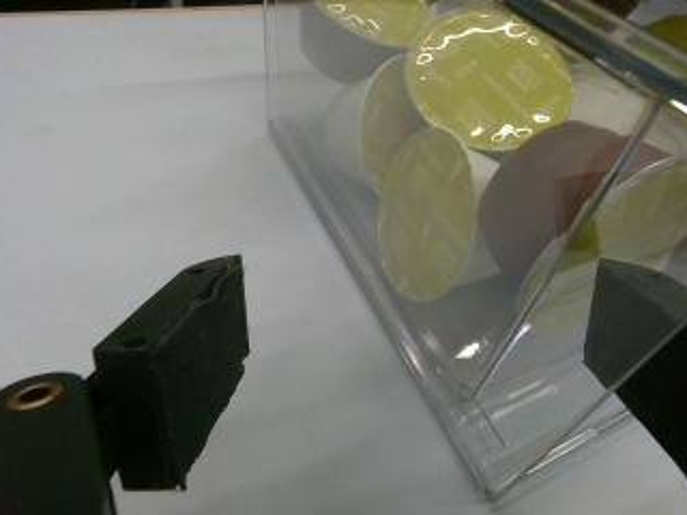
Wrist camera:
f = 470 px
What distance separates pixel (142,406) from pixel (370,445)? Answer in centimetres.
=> About 8.4 centimetres.
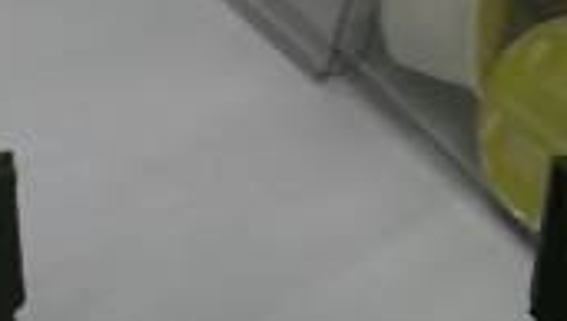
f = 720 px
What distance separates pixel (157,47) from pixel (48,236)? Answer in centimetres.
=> About 7.6 centimetres.
